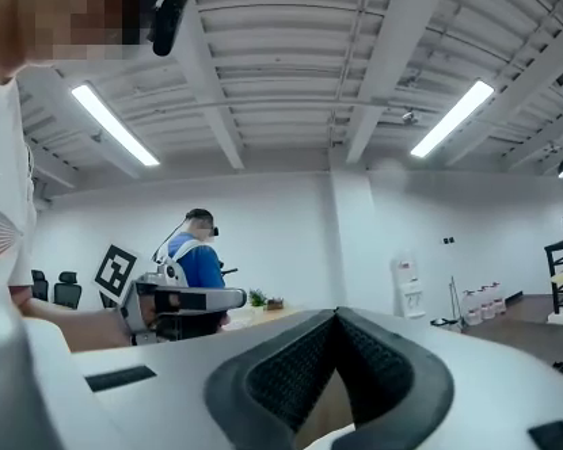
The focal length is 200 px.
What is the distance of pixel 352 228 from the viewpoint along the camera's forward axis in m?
2.592

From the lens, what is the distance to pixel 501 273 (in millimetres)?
2265

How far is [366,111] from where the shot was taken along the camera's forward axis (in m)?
1.758

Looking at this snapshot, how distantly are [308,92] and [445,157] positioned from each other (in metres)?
2.764

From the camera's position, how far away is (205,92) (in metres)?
1.679

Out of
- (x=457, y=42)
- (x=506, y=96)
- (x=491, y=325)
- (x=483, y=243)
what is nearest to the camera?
(x=457, y=42)

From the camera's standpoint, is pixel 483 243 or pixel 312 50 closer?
pixel 312 50

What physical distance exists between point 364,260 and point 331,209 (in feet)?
2.872

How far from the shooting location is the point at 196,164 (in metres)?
3.114

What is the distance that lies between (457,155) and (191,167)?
14.237 feet

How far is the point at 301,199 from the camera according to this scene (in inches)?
115.47

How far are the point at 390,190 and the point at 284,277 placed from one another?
81.23 inches

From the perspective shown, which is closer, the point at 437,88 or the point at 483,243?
the point at 437,88

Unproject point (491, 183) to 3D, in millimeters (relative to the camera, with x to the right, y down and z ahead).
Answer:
(4068, -759, 2609)

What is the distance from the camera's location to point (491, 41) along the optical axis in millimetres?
821

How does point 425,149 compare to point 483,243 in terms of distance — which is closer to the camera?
point 425,149

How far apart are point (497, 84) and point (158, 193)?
5015 millimetres

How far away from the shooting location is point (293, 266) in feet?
9.120

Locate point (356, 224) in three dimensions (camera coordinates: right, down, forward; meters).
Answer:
(0.985, 0.000, 2.598)

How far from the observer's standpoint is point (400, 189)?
2.827 metres

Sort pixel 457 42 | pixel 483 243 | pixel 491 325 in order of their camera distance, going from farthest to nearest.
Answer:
1. pixel 483 243
2. pixel 491 325
3. pixel 457 42

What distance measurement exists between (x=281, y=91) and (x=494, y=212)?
4212 millimetres

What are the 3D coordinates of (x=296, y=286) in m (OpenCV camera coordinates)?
(0.181, 0.832, 2.731)
